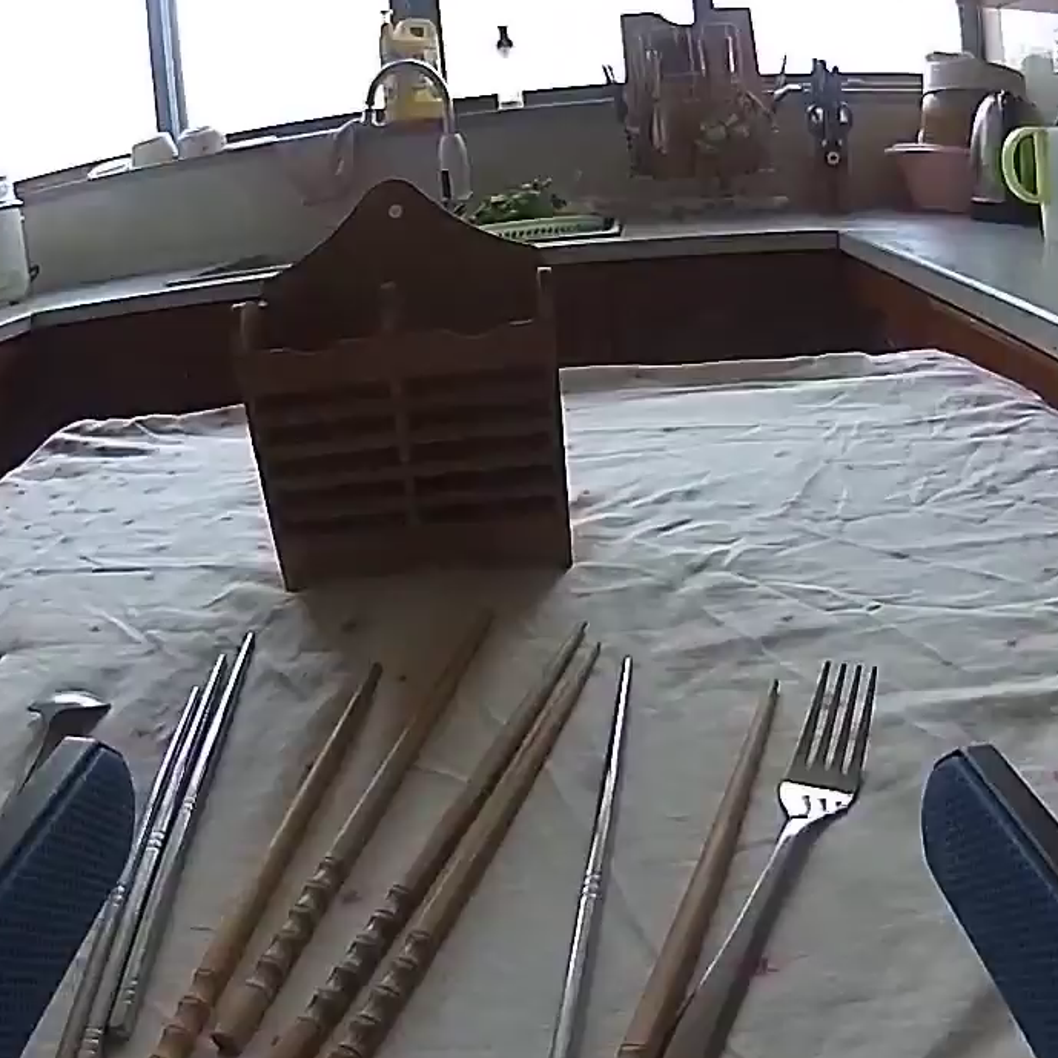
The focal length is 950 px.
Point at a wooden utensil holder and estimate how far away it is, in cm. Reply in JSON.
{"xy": [396, 366], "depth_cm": 41.8}
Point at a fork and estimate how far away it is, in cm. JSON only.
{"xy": [823, 774], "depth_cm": 27.2}
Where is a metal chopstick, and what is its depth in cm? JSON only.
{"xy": [610, 780], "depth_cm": 28.4}
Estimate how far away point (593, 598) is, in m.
0.409
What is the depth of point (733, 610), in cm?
38.6
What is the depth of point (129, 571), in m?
0.478
